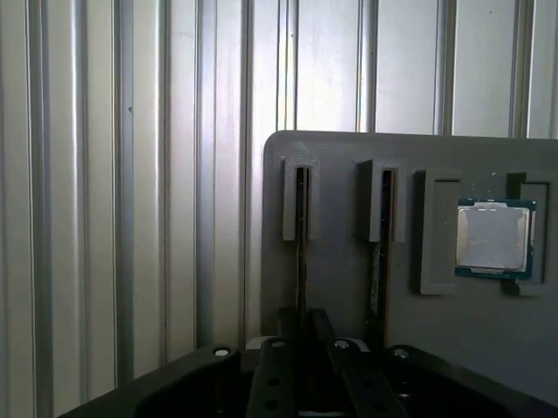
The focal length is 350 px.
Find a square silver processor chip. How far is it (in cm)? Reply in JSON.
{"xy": [494, 246], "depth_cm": 15.8}
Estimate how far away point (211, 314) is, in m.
0.17
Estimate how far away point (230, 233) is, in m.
0.17
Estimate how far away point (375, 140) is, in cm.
16.3
